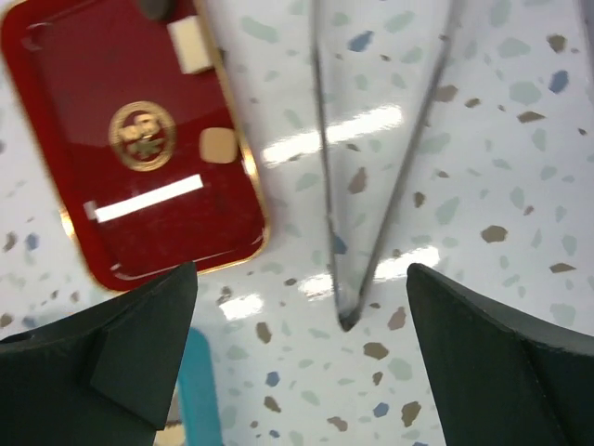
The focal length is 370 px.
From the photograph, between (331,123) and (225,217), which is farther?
(225,217)

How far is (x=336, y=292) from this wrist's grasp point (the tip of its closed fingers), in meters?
0.165

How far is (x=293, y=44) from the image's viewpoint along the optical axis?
0.904ft

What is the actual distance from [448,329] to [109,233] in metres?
0.302

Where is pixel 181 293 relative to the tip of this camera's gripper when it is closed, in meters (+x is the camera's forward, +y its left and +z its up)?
(-0.019, 0.043, -0.005)

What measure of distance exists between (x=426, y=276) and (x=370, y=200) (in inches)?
6.66

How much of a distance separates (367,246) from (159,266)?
0.591 ft

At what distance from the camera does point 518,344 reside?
0.237 feet

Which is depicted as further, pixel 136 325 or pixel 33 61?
pixel 33 61

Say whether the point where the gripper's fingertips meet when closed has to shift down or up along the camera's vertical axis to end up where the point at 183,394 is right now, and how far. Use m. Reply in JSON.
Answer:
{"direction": "down", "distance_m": 0.109}

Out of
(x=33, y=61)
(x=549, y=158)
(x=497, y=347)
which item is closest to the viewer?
(x=497, y=347)

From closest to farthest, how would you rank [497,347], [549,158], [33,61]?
1. [497,347]
2. [549,158]
3. [33,61]

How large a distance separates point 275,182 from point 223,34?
4.72 inches

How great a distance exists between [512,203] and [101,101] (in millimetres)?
338

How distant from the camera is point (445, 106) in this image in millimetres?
272

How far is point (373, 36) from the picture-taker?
0.268 metres

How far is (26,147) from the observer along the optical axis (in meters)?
0.315

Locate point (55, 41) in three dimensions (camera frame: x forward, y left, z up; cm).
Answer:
(29.2, 20.2, 15.1)

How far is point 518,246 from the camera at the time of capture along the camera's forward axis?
284 mm

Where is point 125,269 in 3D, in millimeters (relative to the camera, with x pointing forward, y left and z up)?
(323, 159, -37)

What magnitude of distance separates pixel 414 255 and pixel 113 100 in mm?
275

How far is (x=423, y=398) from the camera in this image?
1.039 feet

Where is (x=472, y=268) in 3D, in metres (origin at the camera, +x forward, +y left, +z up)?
(0.291, -0.135, -0.032)

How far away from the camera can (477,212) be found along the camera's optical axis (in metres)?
0.283

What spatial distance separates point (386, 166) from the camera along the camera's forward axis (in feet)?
0.934

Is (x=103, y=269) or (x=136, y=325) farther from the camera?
(x=103, y=269)

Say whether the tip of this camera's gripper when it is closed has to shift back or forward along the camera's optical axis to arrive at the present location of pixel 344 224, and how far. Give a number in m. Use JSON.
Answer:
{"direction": "forward", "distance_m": 0.147}
